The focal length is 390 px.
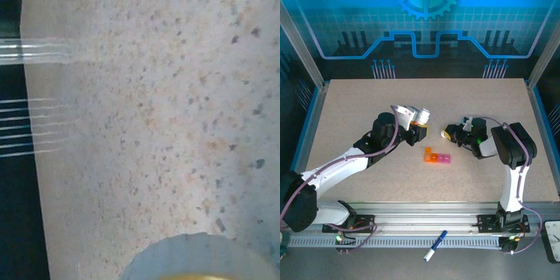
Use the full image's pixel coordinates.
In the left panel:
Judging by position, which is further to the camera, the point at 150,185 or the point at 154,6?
the point at 150,185

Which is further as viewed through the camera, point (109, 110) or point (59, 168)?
point (59, 168)

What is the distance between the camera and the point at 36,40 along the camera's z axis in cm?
50.8

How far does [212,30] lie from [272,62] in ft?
0.09

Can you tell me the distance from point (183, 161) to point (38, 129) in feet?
1.53

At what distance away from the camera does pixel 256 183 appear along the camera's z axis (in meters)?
0.10

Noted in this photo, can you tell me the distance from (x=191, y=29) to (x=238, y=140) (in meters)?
0.04

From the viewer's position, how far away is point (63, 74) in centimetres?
34.0

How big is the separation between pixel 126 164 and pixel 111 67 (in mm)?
52

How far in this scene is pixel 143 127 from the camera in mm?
170

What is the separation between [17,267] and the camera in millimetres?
723

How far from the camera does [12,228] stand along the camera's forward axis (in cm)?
73.5

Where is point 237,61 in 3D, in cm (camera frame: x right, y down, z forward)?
(2.5, -2.0, 10.1)

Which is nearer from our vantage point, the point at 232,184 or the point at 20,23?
the point at 232,184

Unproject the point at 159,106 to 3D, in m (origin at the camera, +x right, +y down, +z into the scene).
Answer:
(0.007, -0.013, 0.150)

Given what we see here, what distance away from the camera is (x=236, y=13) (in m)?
0.10

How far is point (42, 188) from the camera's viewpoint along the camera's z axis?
2.032ft
